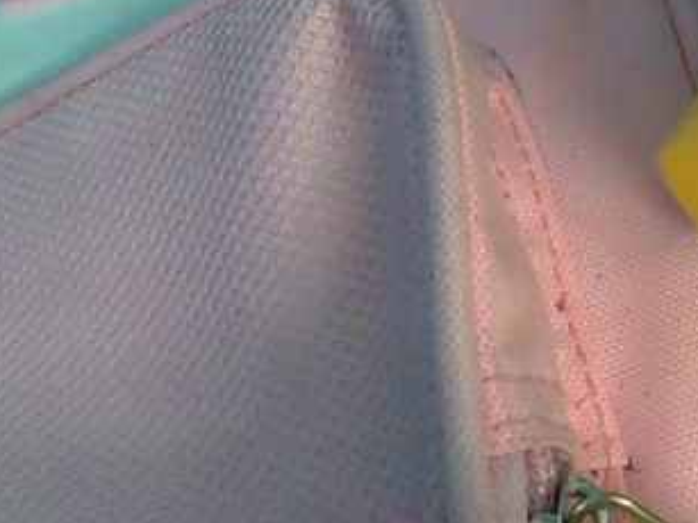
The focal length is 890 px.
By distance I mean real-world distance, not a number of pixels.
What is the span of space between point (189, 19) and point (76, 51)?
0.131ft

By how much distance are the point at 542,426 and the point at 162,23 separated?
0.082 m

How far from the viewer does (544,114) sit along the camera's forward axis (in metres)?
0.124

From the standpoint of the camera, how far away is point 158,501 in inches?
4.64

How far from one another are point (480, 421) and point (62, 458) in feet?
0.214

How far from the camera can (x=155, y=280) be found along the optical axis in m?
0.125

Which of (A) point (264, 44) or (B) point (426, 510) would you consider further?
(A) point (264, 44)

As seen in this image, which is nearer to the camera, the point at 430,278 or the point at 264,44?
the point at 430,278

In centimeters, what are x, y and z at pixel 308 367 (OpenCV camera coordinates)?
(-0.5, 1.3, 11.2)

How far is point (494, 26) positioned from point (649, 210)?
0.040m

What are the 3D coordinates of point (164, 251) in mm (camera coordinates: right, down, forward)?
(-25, -1, 126)

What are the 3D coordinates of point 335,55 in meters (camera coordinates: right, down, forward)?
(-0.001, -0.027, 0.119)

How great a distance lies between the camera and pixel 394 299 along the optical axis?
0.356 feet

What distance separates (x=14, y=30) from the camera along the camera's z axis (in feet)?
0.557

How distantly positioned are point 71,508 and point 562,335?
0.229 ft

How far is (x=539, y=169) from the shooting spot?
0.389ft

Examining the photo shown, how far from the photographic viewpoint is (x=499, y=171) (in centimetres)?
11.4

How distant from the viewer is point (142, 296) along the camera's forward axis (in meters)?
0.126

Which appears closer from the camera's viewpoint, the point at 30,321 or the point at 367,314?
the point at 367,314

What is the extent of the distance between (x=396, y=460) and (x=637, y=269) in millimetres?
40

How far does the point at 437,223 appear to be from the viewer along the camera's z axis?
0.323 ft
